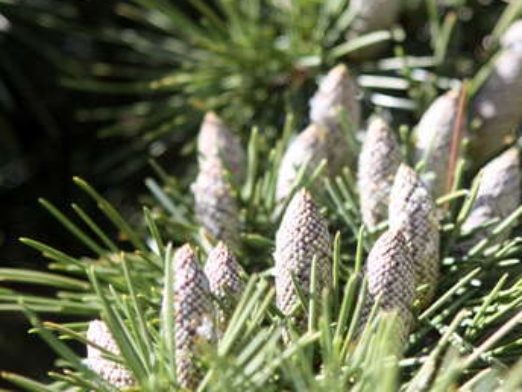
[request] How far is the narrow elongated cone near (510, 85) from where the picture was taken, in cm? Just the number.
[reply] 35.9
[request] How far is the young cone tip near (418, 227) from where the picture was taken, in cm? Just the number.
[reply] 29.5
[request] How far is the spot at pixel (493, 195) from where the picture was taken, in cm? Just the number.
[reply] 32.0
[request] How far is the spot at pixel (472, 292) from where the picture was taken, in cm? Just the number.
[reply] 29.6
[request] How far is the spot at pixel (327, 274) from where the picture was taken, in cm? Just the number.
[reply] 28.7
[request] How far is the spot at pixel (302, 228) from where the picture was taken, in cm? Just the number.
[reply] 28.4
